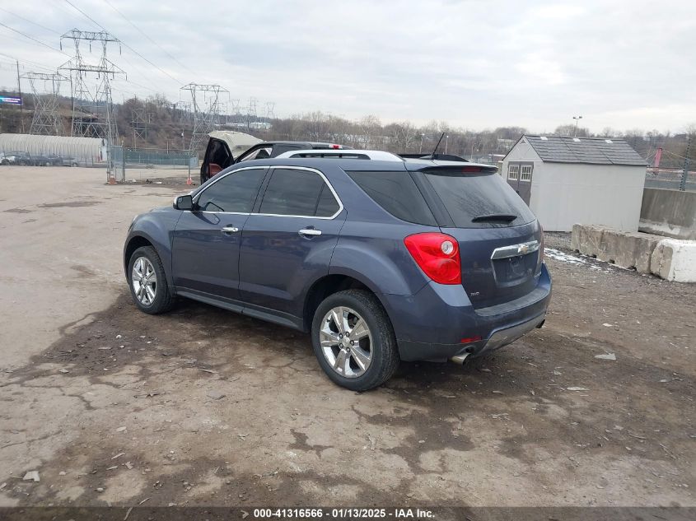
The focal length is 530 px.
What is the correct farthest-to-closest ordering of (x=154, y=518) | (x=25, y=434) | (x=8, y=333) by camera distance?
(x=8, y=333) → (x=25, y=434) → (x=154, y=518)

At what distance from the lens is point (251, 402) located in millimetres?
3836

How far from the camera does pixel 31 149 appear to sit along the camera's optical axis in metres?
65.4

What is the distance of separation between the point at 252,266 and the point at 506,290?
7.05ft

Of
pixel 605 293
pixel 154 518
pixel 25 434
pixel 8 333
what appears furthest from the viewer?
pixel 605 293

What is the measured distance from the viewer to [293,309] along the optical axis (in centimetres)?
439

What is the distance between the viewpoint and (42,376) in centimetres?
418

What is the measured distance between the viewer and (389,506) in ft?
9.00

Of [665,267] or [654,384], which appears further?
[665,267]

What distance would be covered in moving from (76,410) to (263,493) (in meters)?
1.65

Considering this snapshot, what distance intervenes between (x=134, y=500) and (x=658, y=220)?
617 inches

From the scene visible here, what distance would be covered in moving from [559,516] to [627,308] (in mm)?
4913

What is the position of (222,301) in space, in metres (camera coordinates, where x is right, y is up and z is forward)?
(-1.19, -0.39, 5.04)

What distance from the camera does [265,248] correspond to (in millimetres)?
4523

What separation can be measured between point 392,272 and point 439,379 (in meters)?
1.24

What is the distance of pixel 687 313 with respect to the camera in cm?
668

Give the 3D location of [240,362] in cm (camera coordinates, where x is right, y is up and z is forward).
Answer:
(-94, -89, 460)

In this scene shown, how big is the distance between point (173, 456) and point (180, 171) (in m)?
47.6

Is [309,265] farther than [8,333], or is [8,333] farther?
[8,333]

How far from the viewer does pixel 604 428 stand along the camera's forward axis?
3705 mm

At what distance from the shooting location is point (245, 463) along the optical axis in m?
3.06

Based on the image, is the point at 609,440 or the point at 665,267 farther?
the point at 665,267

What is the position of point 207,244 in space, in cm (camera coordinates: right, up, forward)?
(-135, 16, 507)
